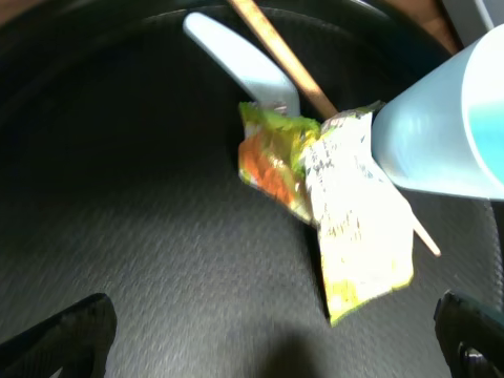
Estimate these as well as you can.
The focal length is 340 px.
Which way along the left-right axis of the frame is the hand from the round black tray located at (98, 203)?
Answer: Right
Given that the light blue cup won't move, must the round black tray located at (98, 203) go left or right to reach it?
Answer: Right
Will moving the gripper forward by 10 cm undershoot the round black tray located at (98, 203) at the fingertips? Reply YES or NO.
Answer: NO
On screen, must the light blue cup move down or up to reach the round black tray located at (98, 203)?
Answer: Down
